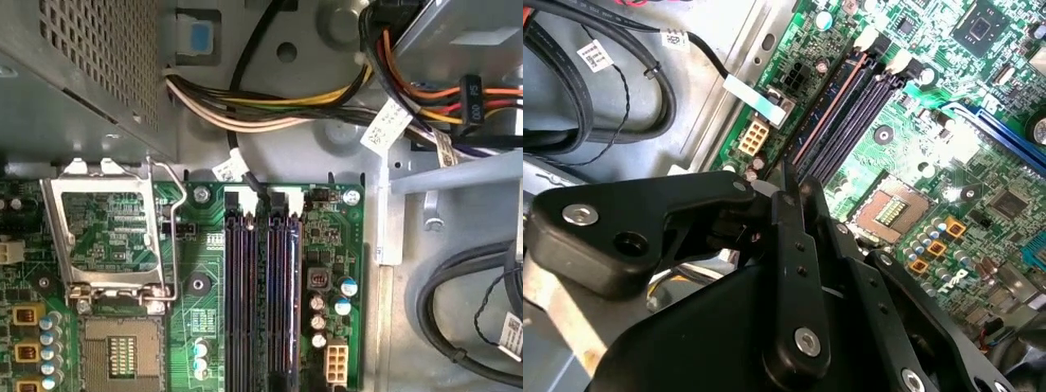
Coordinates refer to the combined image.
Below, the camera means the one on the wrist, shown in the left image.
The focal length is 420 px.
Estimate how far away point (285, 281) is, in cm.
18.9
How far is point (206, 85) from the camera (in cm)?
20.4
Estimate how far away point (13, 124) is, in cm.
11.6
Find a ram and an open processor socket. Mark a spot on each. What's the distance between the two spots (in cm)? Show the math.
Ram: pixel (296, 316), depth ≈ 19.1 cm
Open processor socket: pixel (119, 356), depth ≈ 20.7 cm
Gap across the image ≈ 9.0 cm
Depth gap = 20.7 - 19.1 = 1.6 cm
Straight-line distance = √(gap across the image² + depth gap²) = √(9.0² + 1.6²) = 9.1 cm
